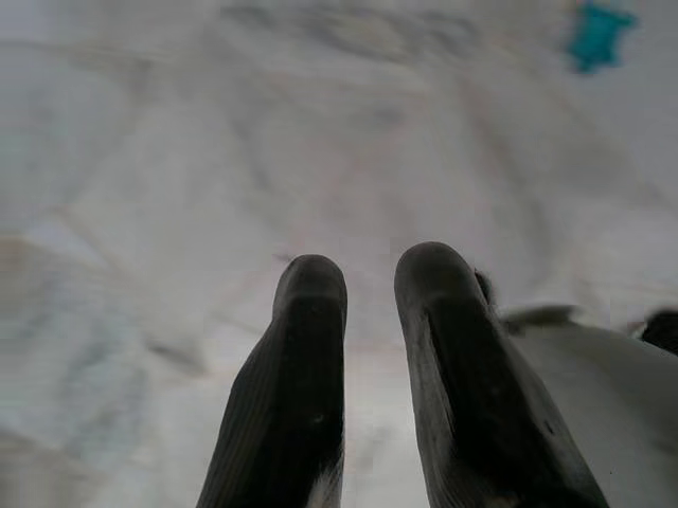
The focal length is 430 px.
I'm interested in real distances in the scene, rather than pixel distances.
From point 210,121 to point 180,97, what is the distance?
0.07 meters

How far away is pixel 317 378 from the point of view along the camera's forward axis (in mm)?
61

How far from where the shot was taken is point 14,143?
0.75 metres

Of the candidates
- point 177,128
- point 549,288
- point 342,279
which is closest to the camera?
point 342,279

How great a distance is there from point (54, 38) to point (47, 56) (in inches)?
1.34

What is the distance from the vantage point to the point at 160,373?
0.68 metres

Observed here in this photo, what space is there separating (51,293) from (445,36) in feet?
2.47

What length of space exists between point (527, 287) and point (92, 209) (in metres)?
0.71

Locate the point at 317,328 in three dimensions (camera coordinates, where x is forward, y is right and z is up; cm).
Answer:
(7.0, -0.4, -1.2)

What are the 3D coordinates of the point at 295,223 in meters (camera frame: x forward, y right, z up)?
(0.631, -0.070, 0.045)

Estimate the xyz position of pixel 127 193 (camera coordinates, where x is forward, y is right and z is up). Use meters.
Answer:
(0.715, -0.362, 0.104)

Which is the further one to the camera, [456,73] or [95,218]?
[95,218]

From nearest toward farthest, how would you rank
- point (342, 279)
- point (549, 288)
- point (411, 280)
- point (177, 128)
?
point (411, 280) < point (342, 279) < point (549, 288) < point (177, 128)

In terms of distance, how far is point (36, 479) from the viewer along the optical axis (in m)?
0.75

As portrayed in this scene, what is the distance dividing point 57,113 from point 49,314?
0.35 m

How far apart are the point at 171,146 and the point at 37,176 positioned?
25.6cm

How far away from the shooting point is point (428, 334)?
2.66 inches

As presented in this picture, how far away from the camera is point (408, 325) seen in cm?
8.4

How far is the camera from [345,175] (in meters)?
0.62

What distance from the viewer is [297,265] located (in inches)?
4.11

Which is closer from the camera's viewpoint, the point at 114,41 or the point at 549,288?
the point at 549,288

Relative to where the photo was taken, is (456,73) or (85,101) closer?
(456,73)

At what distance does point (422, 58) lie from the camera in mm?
598
